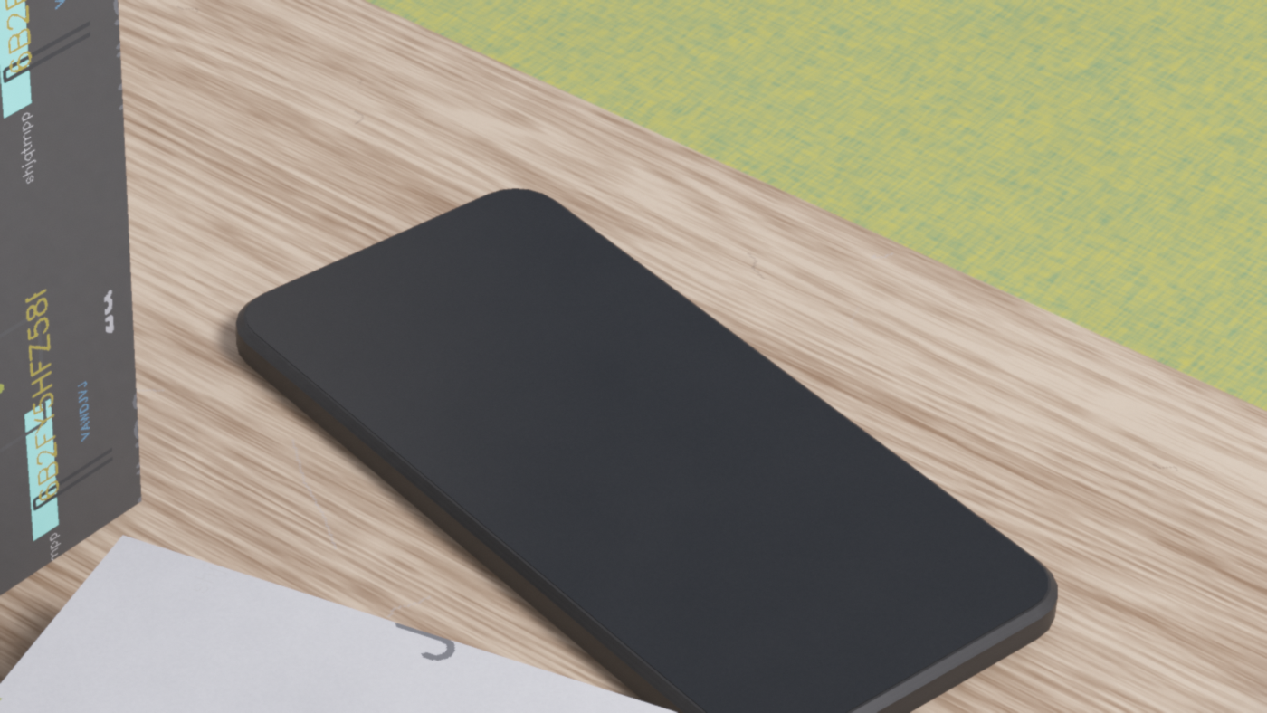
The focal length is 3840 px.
<question>closer one? the surface at <1062, 272> / the phone located at <643, 470></question>
<answer>The phone located at <643, 470>, it seems.</answer>
<question>closer one? the surface at <3, 109> / the surface at <1265, 4></question>
<answer>The surface at <3, 109>, it seems.</answer>
<question>closer one? the surface at <919, 99> / the surface at <776, 574></question>
<answer>The surface at <776, 574>, it seems.</answer>
